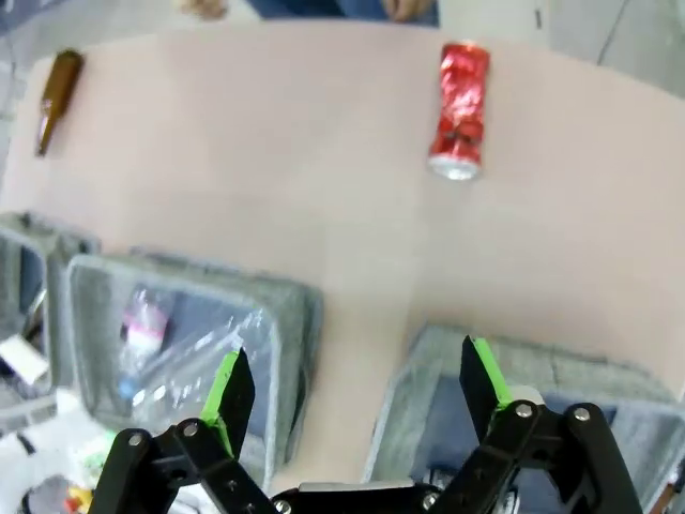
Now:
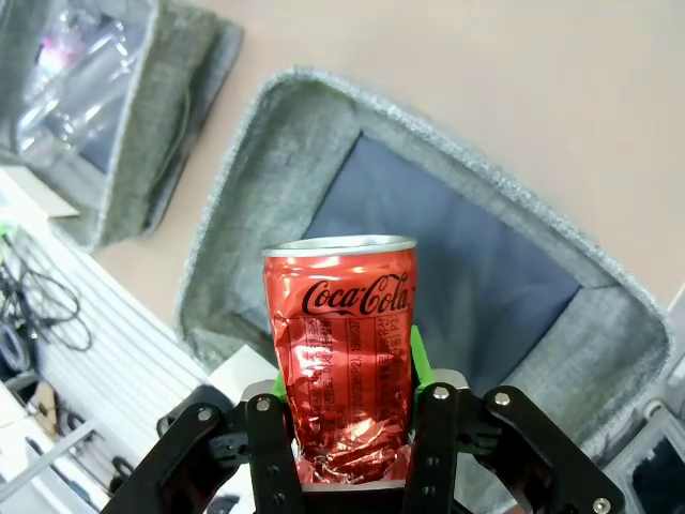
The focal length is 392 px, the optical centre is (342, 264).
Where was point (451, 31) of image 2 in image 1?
[484, 253]
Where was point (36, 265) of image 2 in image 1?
hidden
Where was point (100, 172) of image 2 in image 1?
hidden
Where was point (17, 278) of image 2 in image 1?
hidden
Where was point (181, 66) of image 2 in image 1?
[296, 347]
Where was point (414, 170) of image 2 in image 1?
hidden
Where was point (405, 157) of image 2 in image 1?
hidden
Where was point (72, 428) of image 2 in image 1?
out of view
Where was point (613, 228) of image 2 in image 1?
[635, 344]
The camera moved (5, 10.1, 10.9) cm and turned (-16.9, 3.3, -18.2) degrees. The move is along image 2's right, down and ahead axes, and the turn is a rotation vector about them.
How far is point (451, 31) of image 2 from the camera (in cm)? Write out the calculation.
In image 1: (484, 253)
Lens distortion: too large to triangulate
Depth by eye ≈ 25.3 cm
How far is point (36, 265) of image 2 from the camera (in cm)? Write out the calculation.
In image 1: hidden, so can't triangulate
Depth by eye ≈ 61.8 cm
